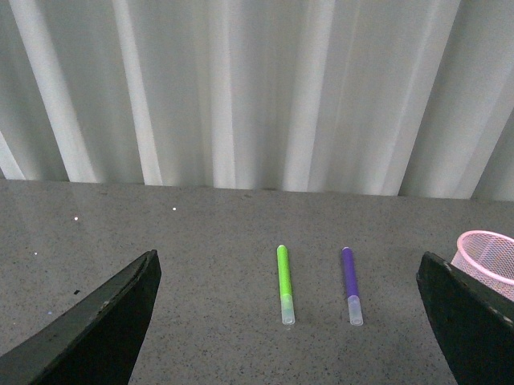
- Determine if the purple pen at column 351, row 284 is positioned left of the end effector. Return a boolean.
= False
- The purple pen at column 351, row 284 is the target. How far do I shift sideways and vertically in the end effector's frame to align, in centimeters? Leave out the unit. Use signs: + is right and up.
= 12.3, -25.7
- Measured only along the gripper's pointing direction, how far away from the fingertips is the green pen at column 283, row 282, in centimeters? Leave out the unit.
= 24.4
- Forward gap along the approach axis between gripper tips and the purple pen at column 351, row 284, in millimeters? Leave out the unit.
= 246
